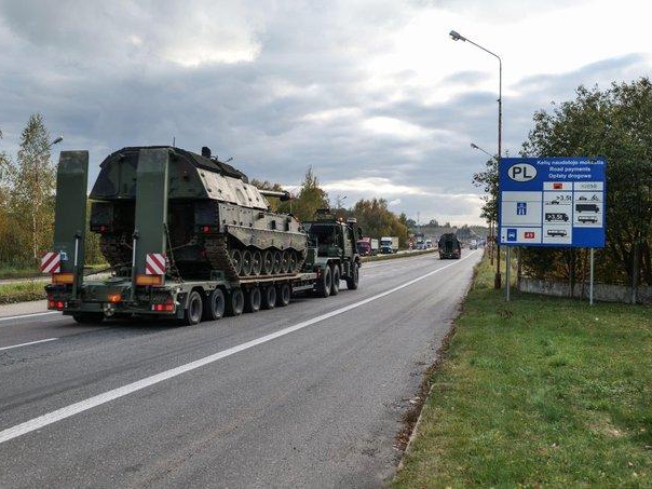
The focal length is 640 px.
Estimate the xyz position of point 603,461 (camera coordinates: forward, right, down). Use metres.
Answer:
(4.78, 2.07, 1.62)

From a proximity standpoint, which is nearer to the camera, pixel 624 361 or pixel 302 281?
pixel 624 361

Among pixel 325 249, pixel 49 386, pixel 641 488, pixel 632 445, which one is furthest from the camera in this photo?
pixel 325 249

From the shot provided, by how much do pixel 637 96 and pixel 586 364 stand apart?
15230mm

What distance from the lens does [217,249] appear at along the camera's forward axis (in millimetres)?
14551

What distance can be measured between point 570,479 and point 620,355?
6.13 metres

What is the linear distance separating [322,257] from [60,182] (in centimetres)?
1184

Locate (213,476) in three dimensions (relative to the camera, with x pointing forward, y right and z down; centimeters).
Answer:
(469, -82, 169)

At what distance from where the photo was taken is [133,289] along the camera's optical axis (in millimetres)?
13030

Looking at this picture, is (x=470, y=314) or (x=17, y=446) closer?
(x=17, y=446)

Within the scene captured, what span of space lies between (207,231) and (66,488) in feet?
33.7

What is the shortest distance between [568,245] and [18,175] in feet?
117

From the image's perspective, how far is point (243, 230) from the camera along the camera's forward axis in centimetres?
1570

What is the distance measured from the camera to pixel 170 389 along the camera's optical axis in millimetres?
7476

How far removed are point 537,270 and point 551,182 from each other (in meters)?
5.43

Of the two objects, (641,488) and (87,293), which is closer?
(641,488)

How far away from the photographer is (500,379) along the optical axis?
7.82 meters

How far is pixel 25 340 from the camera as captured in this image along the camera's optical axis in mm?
11204

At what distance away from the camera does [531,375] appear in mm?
8129

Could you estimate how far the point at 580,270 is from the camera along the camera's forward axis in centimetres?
2347

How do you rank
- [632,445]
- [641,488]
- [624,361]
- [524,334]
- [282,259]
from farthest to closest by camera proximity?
1. [282,259]
2. [524,334]
3. [624,361]
4. [632,445]
5. [641,488]

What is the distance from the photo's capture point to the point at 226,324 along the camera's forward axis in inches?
550

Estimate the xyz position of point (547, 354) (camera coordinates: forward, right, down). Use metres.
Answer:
(9.72, 3.36, 1.67)
